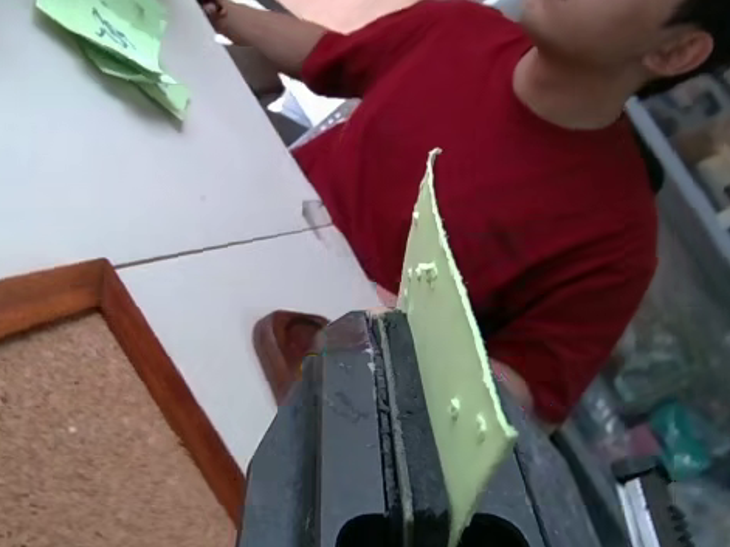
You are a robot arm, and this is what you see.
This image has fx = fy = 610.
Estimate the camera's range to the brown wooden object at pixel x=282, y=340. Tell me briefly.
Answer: Along the camera's viewing axis, the brown wooden object at pixel x=282, y=340 is 34.3 centimeters out.
